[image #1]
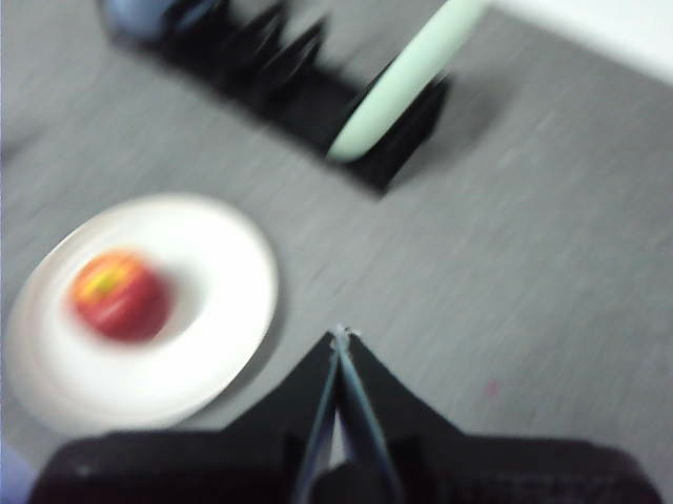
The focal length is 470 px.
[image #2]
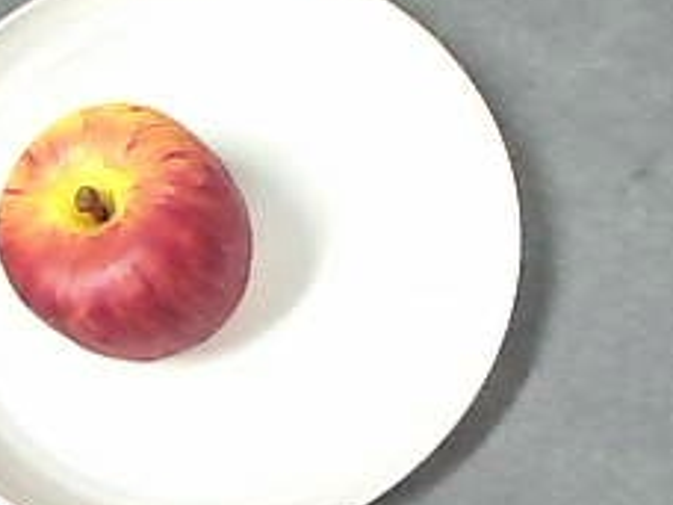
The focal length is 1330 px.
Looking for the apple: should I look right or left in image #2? left
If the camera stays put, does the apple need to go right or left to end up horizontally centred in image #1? right
